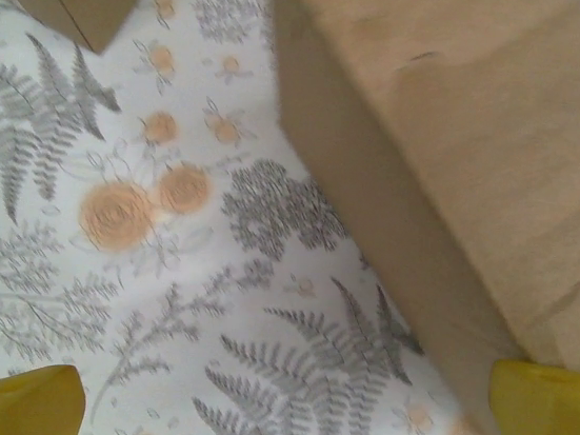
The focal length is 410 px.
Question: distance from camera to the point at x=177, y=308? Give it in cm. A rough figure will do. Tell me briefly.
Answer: 23 cm from the camera.

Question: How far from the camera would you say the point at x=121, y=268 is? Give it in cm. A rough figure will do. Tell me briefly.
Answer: Approximately 23 cm.

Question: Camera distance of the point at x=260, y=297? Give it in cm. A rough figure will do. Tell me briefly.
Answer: Somewhere near 24 cm.

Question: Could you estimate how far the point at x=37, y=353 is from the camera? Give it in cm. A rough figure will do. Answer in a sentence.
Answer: The point at x=37, y=353 sits about 22 cm away.

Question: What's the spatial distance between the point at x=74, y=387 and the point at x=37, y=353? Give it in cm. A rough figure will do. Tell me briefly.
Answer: Roughly 16 cm in a straight line.

